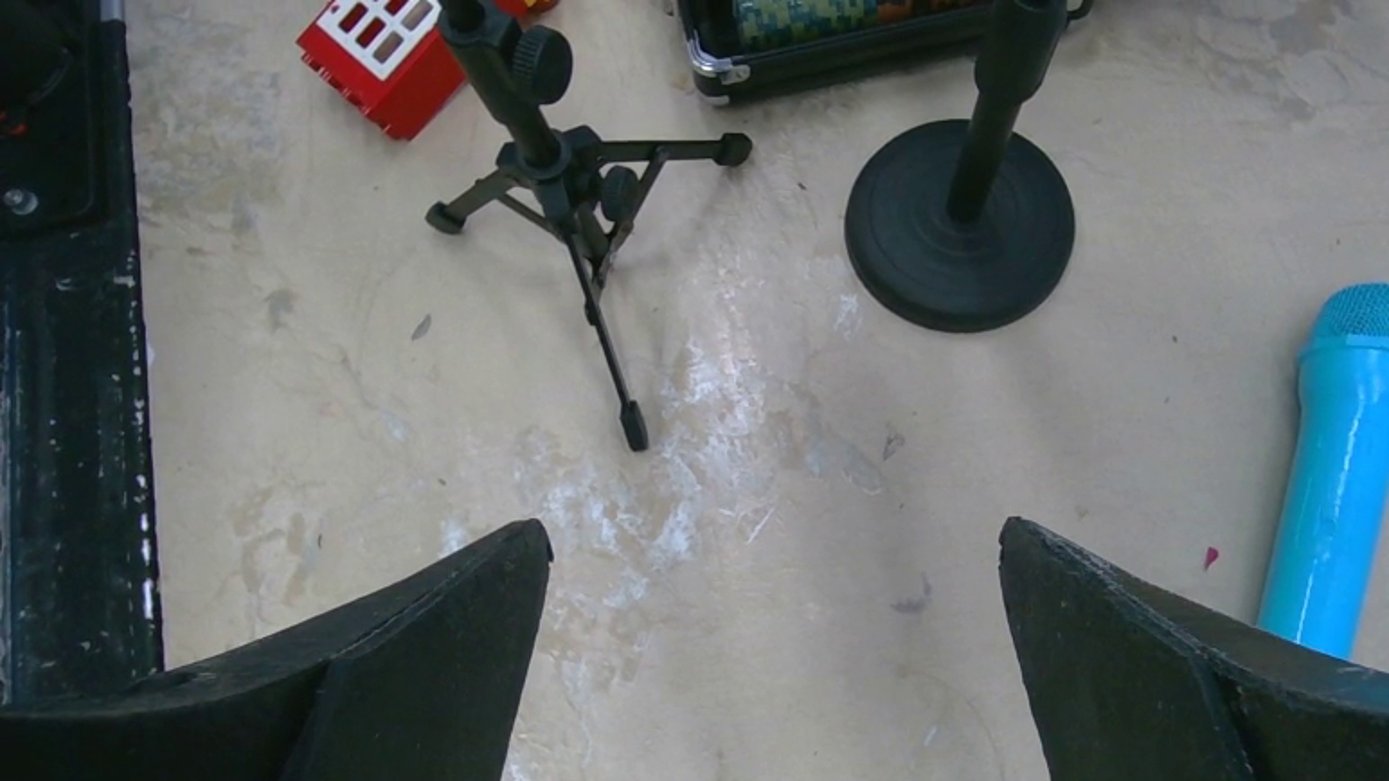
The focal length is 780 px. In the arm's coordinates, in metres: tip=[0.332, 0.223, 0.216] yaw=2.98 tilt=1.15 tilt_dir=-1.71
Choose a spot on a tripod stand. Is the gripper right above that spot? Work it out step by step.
Tripod stand: at (517, 62)
Spot straight below the gripper: (790, 655)
Offset right in the image ≈ -0.077 m
Offset up in the image ≈ 0.159 m
Image right, in the arm's axes = (cos(yaw), sin(yaw)) = (cos(2.98), sin(2.98)) = (-0.987, 0.161)
Image up, in the arm's axes = (-sin(yaw), cos(yaw)) = (-0.161, -0.987)
Move = offset right * image right + offset up * image up = -0.077 * (-0.987, 0.161) + 0.159 * (-0.161, -0.987) = (0.050, -0.169) m
Goal = tip + move = (0.332, 0.223) + (0.050, -0.169) = (0.382, 0.054) m
Distance to move = sqrt(0.050^2 + (-0.169)^2) = 0.176 m
Lined up (within 0.02 m)? 0.176 >= 0.02, so no
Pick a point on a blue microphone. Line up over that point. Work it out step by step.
Blue microphone: at (1370, 364)
Spot straight below the gripper: (790, 655)
Offset right in the image ≈ 0.238 m
Offset up in the image ≈ 0.110 m
Image right, in the arm's axes = (cos(yaw), sin(yaw)) = (cos(2.98), sin(2.98)) = (-0.987, 0.161)
Image up, in the arm's axes = (-sin(yaw), cos(yaw)) = (-0.161, -0.987)
Move = offset right * image right + offset up * image up = 0.238 * (-0.987, 0.161) + 0.110 * (-0.161, -0.987) = (-0.253, -0.070) m
Goal = tip + move = (0.332, 0.223) + (-0.253, -0.070) = (0.079, 0.153) m
Distance to move = sqrt((-0.253)^2 + (-0.070)^2) = 0.263 m
Lined up to begin with (within 0.02 m)? 0.263 >= 0.02, so no
